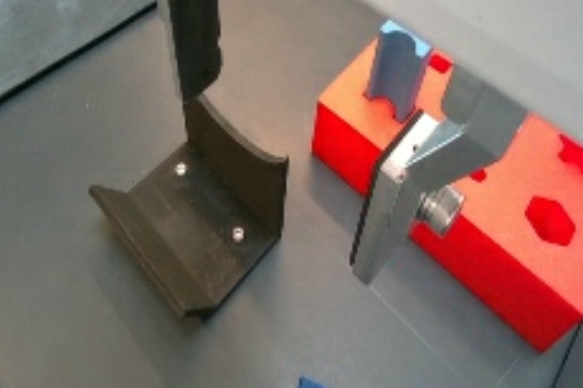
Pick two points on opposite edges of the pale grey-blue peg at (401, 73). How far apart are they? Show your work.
Actual size: about 4.0 cm
Edges: (374, 65), (422, 80)
Apparent size = sqrt((422 - 374)^2 + (80 - 65)^2) = 50 px
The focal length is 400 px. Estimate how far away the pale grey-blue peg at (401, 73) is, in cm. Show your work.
Depth = focal length * actual size / apparent size = 400 * 4.0 / 50 = 32.0 cm
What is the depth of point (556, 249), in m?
0.282
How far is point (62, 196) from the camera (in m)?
0.360
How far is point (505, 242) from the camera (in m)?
0.285
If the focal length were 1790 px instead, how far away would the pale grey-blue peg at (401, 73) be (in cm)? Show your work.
Depth = focal length * actual size / apparent size = 1790 * 4.0 / 50 = 143.2 cm
